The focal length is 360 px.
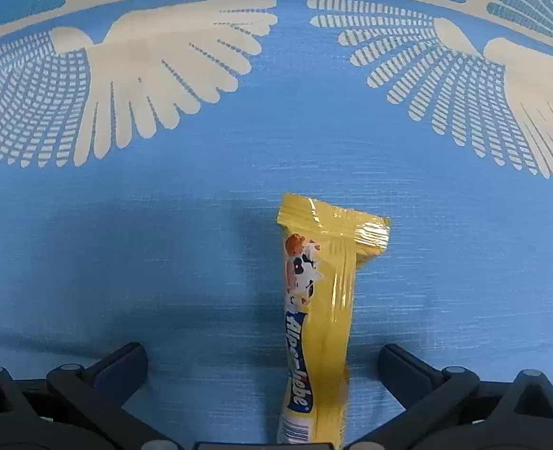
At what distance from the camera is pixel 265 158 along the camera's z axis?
176 millimetres

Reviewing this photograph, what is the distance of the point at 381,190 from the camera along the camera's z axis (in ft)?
0.566

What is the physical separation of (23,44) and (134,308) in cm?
23.2

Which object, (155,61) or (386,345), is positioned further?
(155,61)

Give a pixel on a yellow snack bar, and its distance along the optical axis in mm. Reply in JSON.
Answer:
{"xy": [321, 314], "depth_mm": 108}

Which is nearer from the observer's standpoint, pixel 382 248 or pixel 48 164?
pixel 382 248

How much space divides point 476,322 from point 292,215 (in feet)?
0.358

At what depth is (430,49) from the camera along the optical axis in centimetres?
21.3

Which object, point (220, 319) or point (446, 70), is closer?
point (220, 319)

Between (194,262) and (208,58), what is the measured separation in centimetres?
12.8

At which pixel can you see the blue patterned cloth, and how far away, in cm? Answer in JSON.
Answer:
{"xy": [83, 252], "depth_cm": 15.4}

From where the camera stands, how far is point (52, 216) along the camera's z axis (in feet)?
0.531

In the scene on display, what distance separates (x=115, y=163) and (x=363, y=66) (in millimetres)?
158

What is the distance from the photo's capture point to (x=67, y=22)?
0.198 metres

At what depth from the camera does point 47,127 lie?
0.185m

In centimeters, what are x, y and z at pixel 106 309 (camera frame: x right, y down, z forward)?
(-7.7, 3.7, 14.4)

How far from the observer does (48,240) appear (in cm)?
15.6

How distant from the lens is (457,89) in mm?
204

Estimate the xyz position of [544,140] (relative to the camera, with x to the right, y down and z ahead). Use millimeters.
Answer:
(195, -67, 199)
